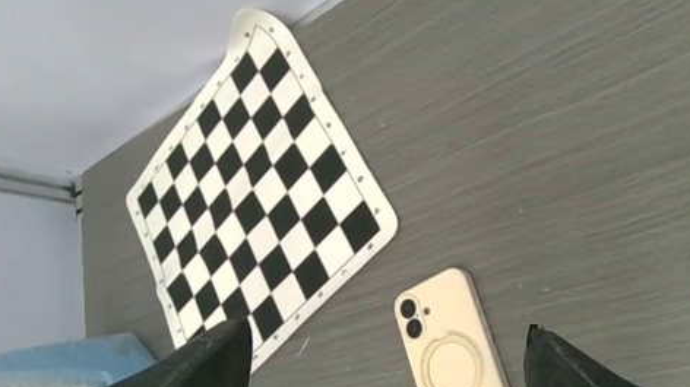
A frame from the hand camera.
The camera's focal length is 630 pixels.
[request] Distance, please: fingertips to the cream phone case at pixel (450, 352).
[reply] 35.6 cm
